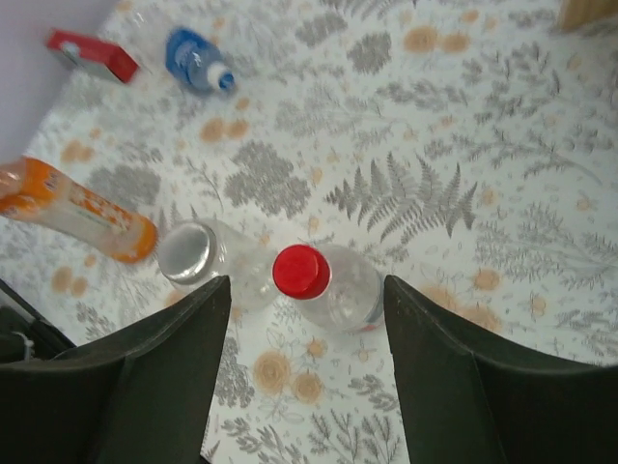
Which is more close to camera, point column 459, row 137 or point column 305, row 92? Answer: Point column 459, row 137 is nearer the lens.
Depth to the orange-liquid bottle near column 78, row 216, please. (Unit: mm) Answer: I'd estimate 386 mm.
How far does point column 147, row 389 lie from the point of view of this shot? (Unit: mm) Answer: 75 mm or so.
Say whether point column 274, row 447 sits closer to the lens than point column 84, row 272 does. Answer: Yes.
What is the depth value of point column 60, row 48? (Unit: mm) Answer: It's roughly 634 mm from the lens.
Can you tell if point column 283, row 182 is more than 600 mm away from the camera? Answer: No.
